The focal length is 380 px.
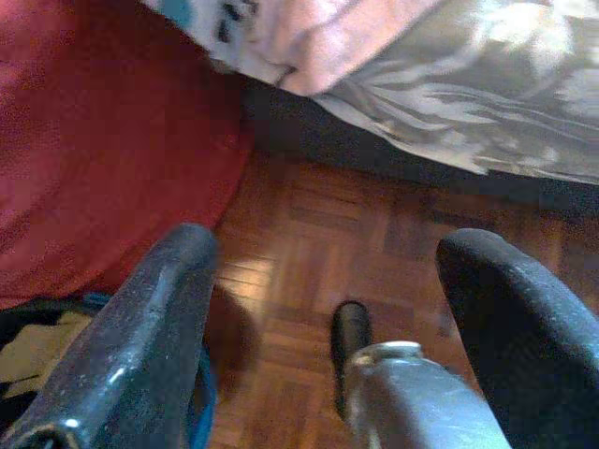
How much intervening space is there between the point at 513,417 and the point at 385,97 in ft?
1.187

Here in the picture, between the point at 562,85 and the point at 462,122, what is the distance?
94mm

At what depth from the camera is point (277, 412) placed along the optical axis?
0.646 meters

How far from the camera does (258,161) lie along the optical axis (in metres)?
0.706

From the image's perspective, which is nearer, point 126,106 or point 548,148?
point 126,106

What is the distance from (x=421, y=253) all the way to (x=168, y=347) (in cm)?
64.7

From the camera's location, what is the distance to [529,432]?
67 mm

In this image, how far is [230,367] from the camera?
2.174ft

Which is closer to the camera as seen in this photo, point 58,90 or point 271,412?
point 58,90

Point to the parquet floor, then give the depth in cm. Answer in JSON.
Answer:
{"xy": [309, 234], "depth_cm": 68.4}

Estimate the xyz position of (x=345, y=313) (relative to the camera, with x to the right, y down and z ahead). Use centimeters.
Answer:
(7.4, 15.3, 63.9)

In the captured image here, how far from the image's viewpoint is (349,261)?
0.673 m

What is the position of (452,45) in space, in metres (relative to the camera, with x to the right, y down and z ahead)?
(0.125, -0.148, 0.310)

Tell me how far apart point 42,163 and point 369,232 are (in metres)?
0.509

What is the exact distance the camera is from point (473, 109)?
0.375 m

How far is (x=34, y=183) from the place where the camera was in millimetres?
285

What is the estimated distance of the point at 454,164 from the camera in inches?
19.19

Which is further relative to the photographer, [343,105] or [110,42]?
[343,105]
